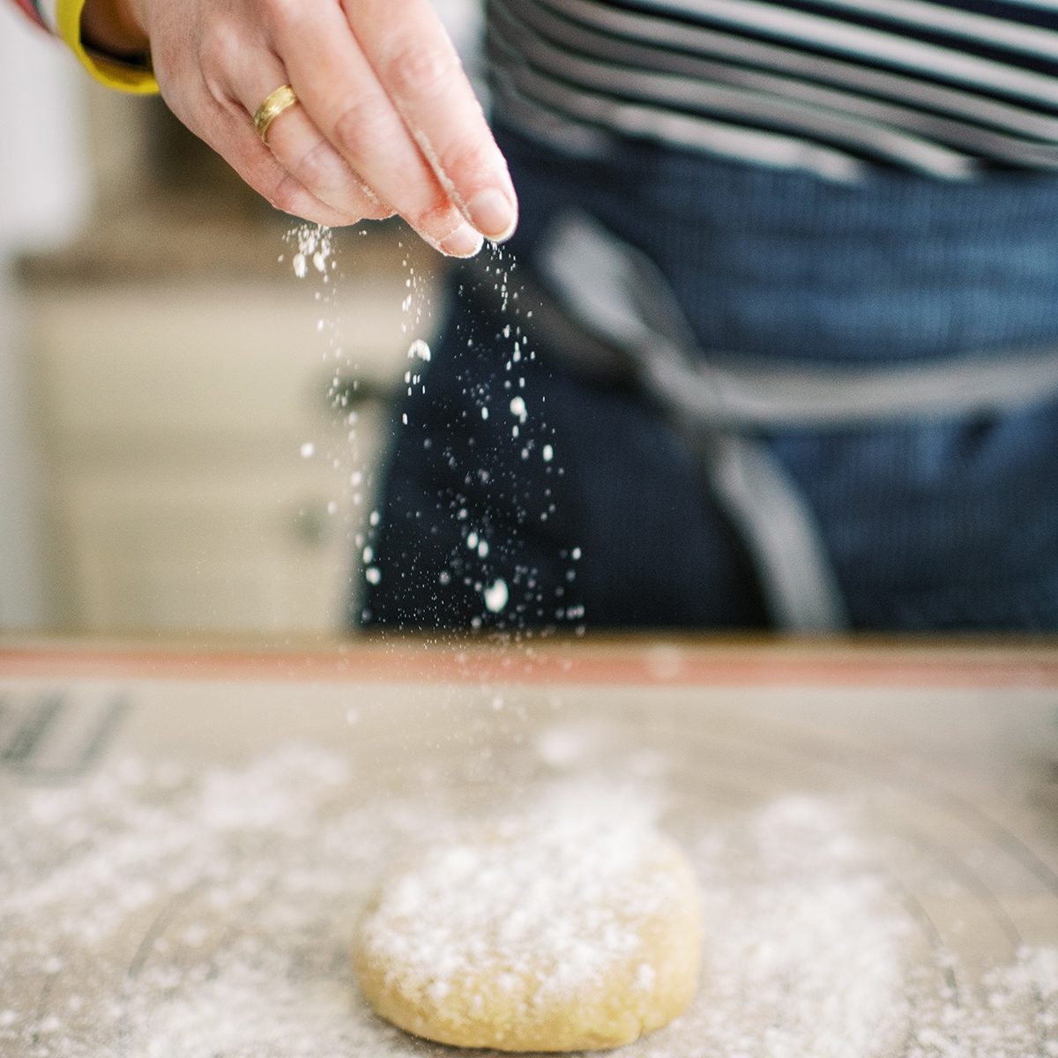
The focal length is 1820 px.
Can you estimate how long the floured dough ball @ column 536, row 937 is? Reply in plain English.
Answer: It's 9.5 cm long.
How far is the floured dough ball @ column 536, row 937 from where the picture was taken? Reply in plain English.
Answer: Somewhere near 50.0 cm.
